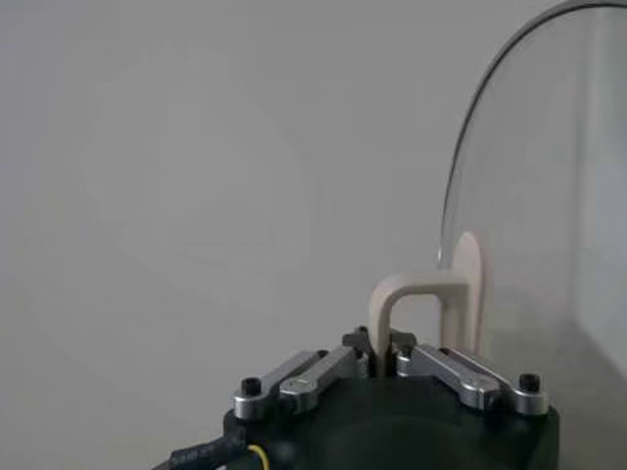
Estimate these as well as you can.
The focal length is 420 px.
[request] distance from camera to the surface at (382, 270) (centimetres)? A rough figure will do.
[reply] Its depth is about 62cm.
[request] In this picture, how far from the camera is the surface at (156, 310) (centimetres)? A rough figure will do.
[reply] It's roughly 71cm from the lens.
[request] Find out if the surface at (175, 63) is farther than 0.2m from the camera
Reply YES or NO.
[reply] YES.
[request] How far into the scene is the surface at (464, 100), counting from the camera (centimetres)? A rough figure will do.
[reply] Close to 54cm.
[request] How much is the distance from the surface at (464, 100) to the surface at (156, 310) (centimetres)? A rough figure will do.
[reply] 57cm or so.
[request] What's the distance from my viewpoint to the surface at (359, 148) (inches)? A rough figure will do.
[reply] I'd say 23in.
